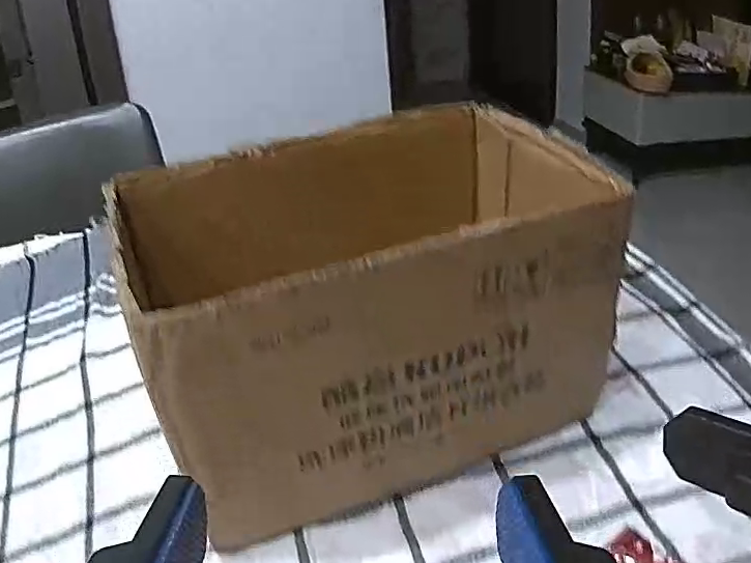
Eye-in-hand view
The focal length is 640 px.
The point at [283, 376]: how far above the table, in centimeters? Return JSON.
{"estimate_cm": 11.0}
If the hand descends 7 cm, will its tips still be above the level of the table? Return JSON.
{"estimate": true}
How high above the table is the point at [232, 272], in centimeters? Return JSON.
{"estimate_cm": 8.0}
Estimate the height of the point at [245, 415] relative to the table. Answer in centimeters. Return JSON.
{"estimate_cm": 9.6}
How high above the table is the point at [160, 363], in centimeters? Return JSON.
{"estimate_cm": 13.4}
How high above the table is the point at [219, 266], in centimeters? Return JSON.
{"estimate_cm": 8.6}
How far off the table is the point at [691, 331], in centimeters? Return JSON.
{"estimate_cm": 0.0}
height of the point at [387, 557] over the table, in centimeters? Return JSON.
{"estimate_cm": 0.0}
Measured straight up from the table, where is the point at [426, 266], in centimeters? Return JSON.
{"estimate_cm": 14.3}
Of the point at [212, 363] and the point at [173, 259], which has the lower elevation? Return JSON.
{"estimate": "point at [173, 259]"}
